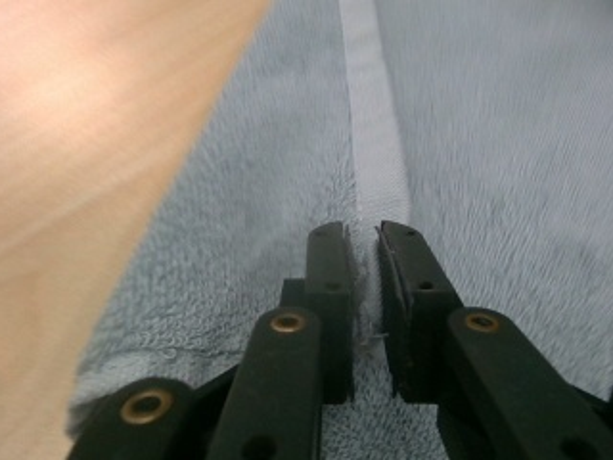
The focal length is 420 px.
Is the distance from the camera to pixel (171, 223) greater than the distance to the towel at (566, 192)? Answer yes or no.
No
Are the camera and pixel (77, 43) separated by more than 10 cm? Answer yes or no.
Yes
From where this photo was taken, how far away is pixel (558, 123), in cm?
17.7
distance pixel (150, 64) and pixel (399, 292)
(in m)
0.155
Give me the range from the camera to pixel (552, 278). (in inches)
5.2
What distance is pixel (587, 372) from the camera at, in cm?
11.1
